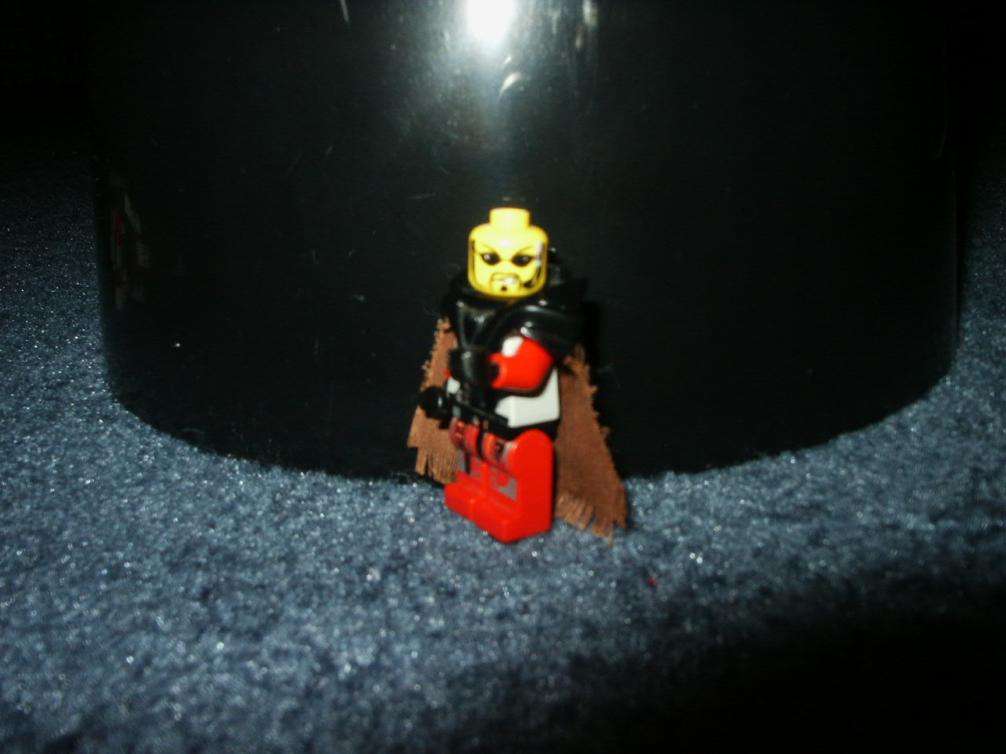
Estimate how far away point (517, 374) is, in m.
0.127
